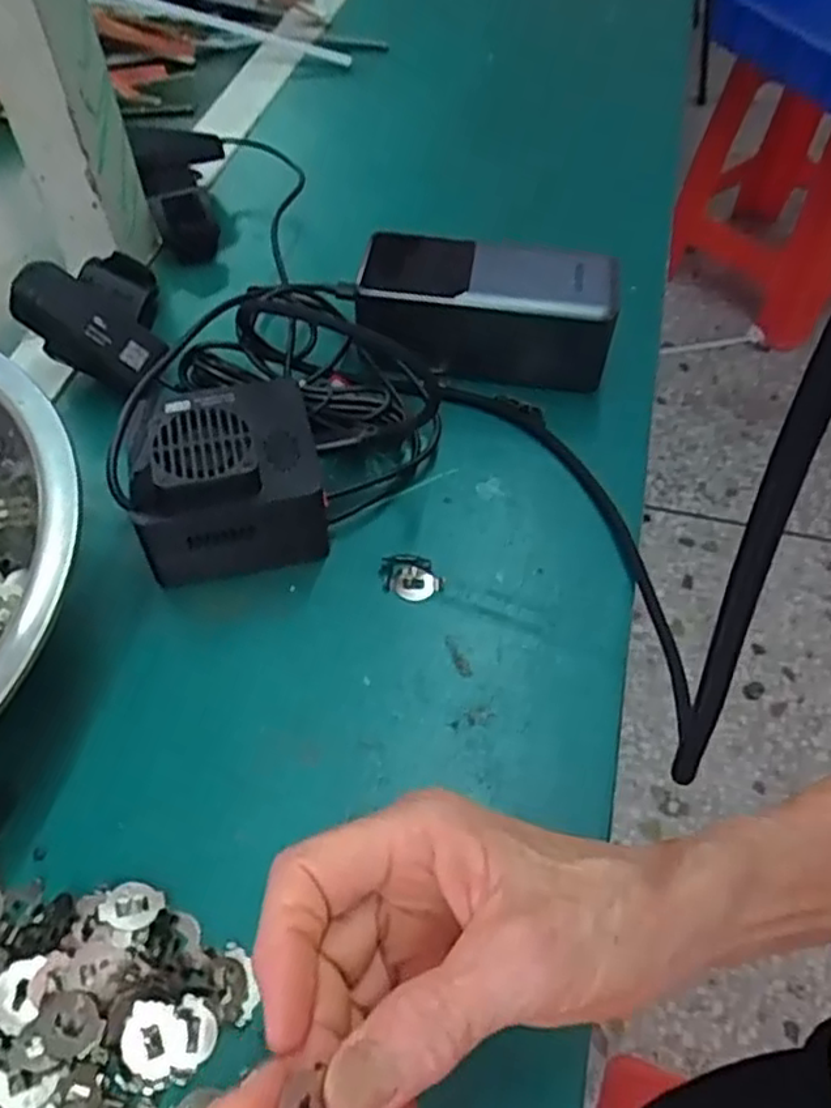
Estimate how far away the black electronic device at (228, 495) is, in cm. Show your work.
Endpoints: (228, 387), (228, 578)
Physical size ≈ 8.3 cm
Size in the image = 578 − 387 = 191 px
Focal length ≈ 800 px
Distance = focal length × physical size ÷ size in the image = 800 × 8.3 ÷ 191 = 34.8 cm
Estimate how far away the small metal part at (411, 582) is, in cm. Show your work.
Endpoints: (381, 580), (442, 580)
Physical size ≈ 2.7 cm
Size in the image = 442 − 381 = 61 px
Distance = focal length × physical size ÷ size in the image = 800 × 2.7 ÷ 61 = 35.4 cm
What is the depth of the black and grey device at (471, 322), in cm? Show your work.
Endpoints: (356, 299), (615, 325)
Physical size ≈ 13.6 cm
Size in the image = √((615 − 356)² + (325 − 299)²) = 260 px
Distance = focal length × physical size ÷ size in the image = 800 × 13.6 ÷ 260 = 41.8 cm
